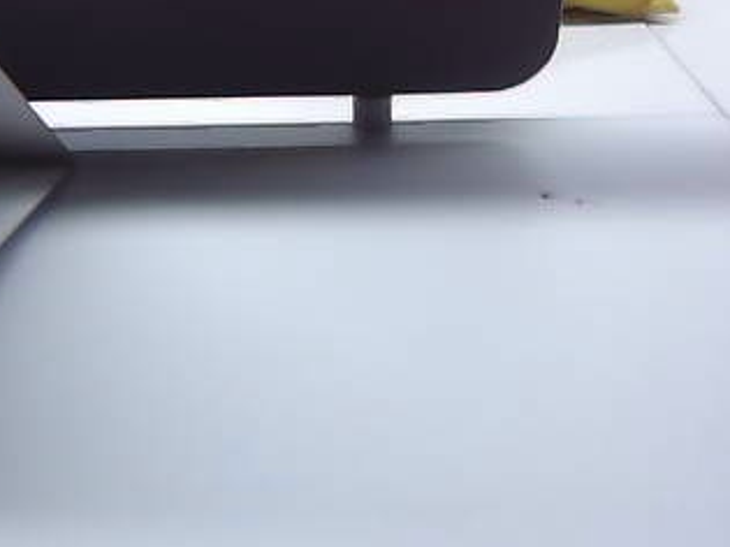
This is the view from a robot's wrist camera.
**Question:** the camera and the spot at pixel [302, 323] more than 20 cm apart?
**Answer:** Yes

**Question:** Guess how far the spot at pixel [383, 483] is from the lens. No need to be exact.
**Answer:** 35 cm

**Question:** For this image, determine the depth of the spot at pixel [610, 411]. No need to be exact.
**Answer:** 39 cm

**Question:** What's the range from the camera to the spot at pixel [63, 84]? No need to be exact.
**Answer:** 61 cm

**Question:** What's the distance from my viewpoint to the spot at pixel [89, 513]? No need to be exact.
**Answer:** 34 cm

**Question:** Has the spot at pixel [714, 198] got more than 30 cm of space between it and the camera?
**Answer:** Yes

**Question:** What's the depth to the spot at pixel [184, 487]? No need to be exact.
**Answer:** 35 cm

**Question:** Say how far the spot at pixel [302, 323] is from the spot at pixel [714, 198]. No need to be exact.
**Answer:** 24 cm

